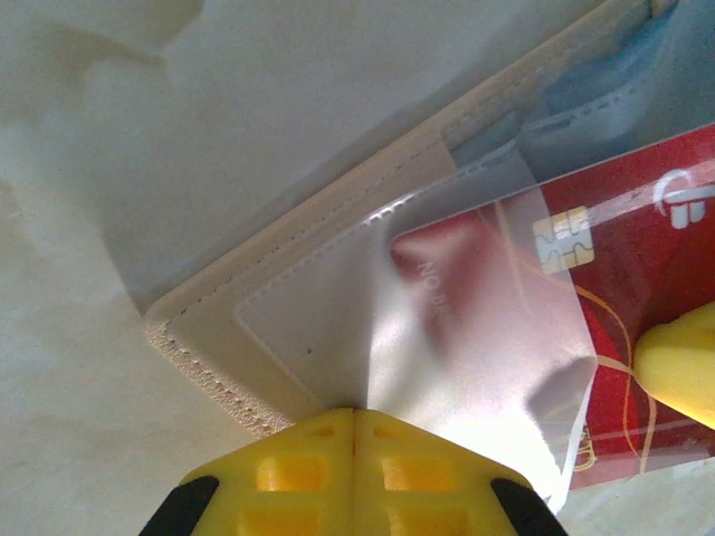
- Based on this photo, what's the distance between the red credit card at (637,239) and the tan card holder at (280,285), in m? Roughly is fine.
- ~0.07 metres
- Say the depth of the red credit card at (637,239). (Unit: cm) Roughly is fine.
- ~8 centimetres
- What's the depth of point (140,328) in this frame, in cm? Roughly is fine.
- ~7 centimetres
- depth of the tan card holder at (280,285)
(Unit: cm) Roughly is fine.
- ~8 centimetres
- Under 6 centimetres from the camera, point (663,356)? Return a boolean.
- false
